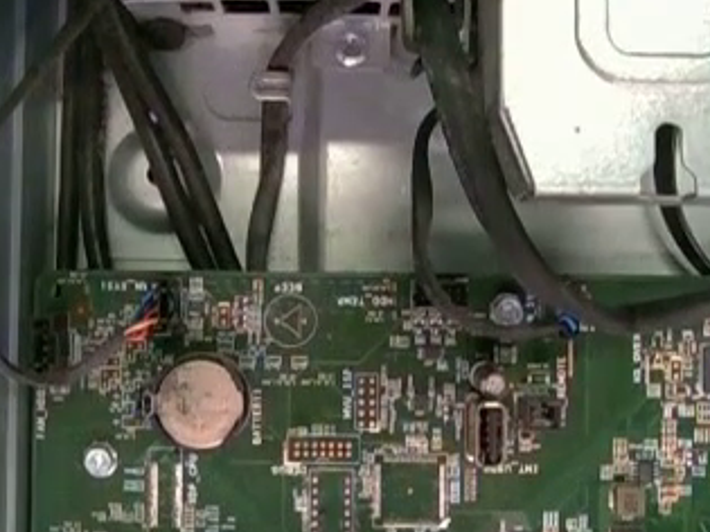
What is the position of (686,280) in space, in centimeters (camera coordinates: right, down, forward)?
(7.8, 0.3, 21.1)

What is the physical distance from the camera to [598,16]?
0.425 feet

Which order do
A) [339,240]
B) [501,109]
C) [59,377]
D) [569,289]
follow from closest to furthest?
[501,109]
[569,289]
[59,377]
[339,240]

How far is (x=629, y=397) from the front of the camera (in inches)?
8.26

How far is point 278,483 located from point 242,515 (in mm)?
11

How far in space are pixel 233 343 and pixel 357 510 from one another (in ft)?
0.158

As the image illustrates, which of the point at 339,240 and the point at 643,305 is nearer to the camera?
the point at 643,305

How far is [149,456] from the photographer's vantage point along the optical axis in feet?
0.679

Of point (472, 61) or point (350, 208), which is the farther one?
point (350, 208)

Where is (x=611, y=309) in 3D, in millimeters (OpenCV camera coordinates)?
(54, 9, 188)

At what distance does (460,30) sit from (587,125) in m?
0.033

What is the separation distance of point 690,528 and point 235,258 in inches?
4.96

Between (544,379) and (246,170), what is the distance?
0.294 ft

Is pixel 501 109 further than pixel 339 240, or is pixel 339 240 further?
pixel 339 240

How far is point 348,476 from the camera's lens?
0.208 m

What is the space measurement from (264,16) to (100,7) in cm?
4.0

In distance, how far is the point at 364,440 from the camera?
0.208m

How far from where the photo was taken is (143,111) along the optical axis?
21.7 cm

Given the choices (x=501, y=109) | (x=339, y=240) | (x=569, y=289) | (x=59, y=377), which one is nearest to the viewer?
(x=501, y=109)

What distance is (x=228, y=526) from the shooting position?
8.13 inches

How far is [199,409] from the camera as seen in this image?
0.201m

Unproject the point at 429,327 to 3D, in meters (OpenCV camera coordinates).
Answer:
(0.017, 0.014, 0.209)

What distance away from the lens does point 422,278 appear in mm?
201
